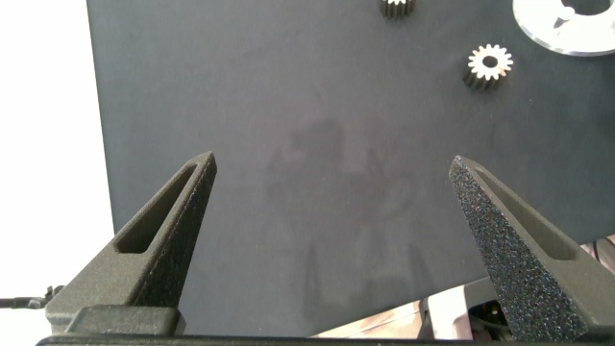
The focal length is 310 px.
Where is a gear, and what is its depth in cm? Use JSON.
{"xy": [490, 62], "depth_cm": 32.3}
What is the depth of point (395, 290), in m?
0.301
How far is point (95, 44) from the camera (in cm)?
46.6
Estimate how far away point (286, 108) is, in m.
0.377
